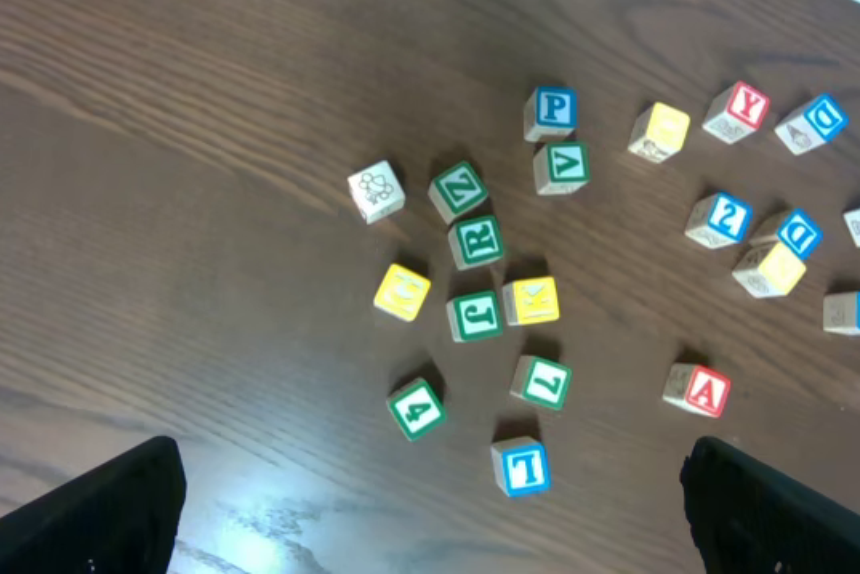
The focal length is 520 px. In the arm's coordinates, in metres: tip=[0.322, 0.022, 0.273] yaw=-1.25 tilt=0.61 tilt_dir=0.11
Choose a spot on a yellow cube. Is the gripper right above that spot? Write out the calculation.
Yellow cube: at (402, 291)
Going straight down, the gripper lands at: (372, 385)
Gap right in the picture ≈ 0.018 m
Gap up in the picture ≈ 0.065 m
Picture right, in the arm's axes = (cos(yaw), sin(yaw)) = (cos(-1.25), sin(-1.25)) = (0.315, -0.949)
Picture up, in the arm's axes = (-sin(yaw), cos(yaw)) = (0.949, 0.315)
Move = gap right * picture right + gap up * picture up = 0.018 * (0.315, -0.949) + 0.065 * (0.949, 0.315) = (0.067, 0.003) m
Target = tip + move = (0.322, 0.022) + (0.067, 0.003) = (0.389, 0.025) m
Length of the move = sqrt(0.067^2 + 0.003^2) = 0.067 m
Lined up (within 0.02 m)? 0.067 >= 0.02, so no
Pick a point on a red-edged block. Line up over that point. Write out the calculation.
Red-edged block: at (699, 387)
Going straight down, the gripper lands at: (372, 385)
Gap right in the picture ≈ 0.231 m
Gap up in the picture ≈ -0.001 m
Picture right, in the arm's axes = (cos(yaw), sin(yaw)) = (cos(-1.25), sin(-1.25)) = (0.315, -0.949)
Picture up, in the arm's axes = (-sin(yaw), cos(yaw)) = (0.949, 0.315)
Move = gap right * picture right + gap up * picture up = 0.231 * (0.315, -0.949) + (-0.001) * (0.949, 0.315) = (0.072, -0.220) m
Target = tip + move = (0.322, 0.022) + (0.072, -0.220) = (0.394, -0.198) m
Length of the move = sqrt(0.072^2 + (-0.220)^2) = 0.231 m
Lined up to begin with (within 0.02 m)? 0.231 >= 0.02, so no
